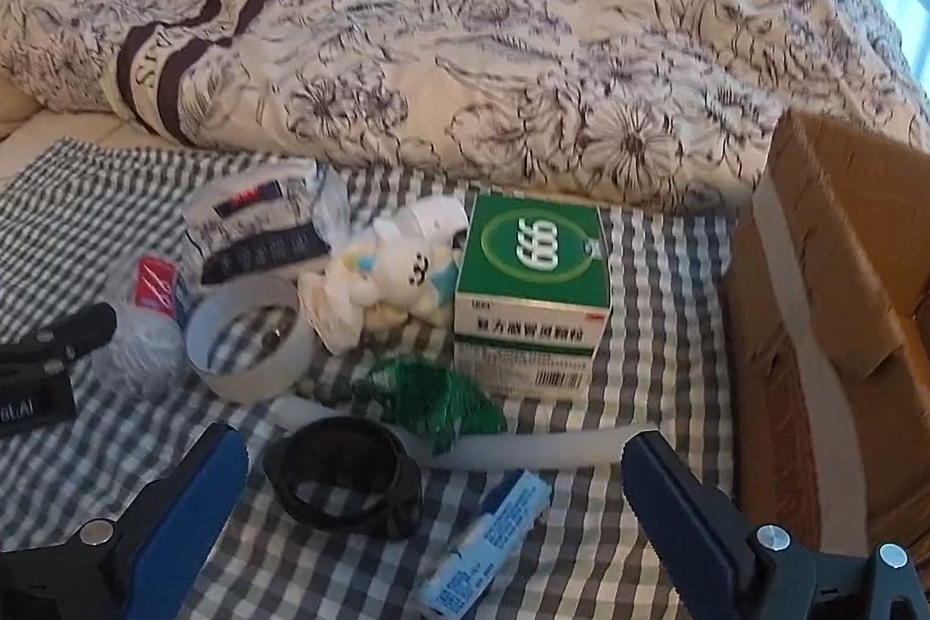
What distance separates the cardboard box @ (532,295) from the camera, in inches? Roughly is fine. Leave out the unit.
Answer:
9
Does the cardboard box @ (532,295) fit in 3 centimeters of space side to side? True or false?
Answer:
False
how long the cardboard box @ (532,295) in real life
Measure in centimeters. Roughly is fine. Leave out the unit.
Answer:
11
